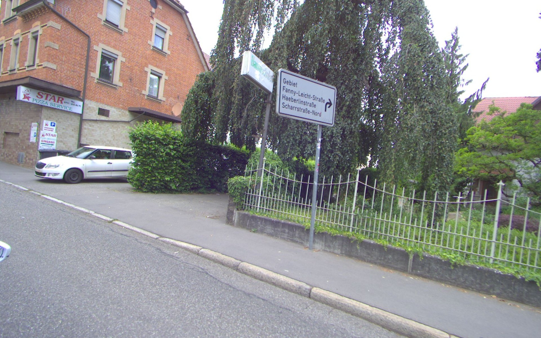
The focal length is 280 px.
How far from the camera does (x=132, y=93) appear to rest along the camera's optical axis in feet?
54.8

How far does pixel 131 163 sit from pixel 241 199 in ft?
26.0

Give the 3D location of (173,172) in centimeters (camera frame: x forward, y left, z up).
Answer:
(1104, 390, 16)

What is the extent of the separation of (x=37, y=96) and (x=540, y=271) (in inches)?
699

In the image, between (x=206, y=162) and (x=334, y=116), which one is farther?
(x=206, y=162)

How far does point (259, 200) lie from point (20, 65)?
16020 millimetres

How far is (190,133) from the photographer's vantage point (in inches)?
392

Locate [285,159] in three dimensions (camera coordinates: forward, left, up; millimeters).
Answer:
(8839, -424, 529)

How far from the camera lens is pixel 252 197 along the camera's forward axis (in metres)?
7.09

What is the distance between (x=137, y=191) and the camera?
10.4m

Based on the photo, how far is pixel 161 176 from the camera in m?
10.5

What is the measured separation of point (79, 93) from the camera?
1364 cm

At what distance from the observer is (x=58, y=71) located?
44.1 feet

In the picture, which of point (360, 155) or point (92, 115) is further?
point (92, 115)

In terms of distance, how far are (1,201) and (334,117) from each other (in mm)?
8230

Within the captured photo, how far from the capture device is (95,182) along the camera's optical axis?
37.9 feet

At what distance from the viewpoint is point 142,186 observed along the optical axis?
10506 millimetres

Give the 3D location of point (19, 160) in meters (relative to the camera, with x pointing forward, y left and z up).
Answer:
(14.04, 12.72, 0.78)

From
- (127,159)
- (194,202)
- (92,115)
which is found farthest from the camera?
(92,115)

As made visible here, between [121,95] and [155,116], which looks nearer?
[121,95]

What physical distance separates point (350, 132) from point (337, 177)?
4.77 ft

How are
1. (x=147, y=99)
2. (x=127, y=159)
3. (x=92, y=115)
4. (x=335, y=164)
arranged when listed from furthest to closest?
1. (x=147, y=99)
2. (x=92, y=115)
3. (x=127, y=159)
4. (x=335, y=164)

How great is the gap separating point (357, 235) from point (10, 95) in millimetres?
19224
